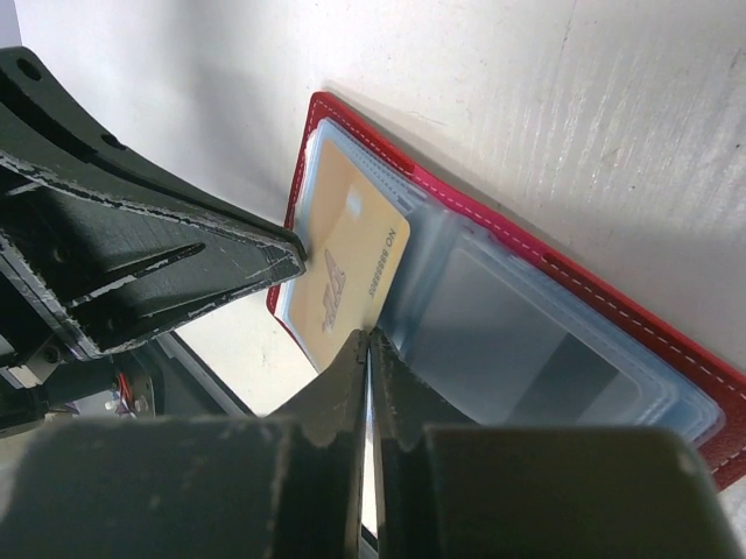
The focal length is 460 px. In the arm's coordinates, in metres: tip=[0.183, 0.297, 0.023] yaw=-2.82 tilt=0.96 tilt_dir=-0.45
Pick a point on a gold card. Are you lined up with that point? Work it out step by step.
Gold card: pixel (345, 250)
Spot straight below the gripper: (406, 325)
Gap right in the picture: about -0.019 m
Gap up in the picture: about 0.025 m
Picture right, in the arm's axes = (cos(yaw), sin(yaw)) = (cos(-2.82), sin(-2.82)) = (-0.949, -0.316)
Picture up, in the arm's axes = (-sin(yaw), cos(yaw)) = (0.316, -0.949)
Move = gap right * picture right + gap up * picture up = -0.019 * (-0.949, -0.316) + 0.025 * (0.316, -0.949) = (0.026, -0.018) m
Goal = tip + move = (0.183, 0.297) + (0.026, -0.018) = (0.209, 0.279) m
Distance to move = sqrt(0.026^2 + (-0.018)^2) = 0.032 m
Lined up (within 0.02 m)? 0.032 >= 0.02, so no
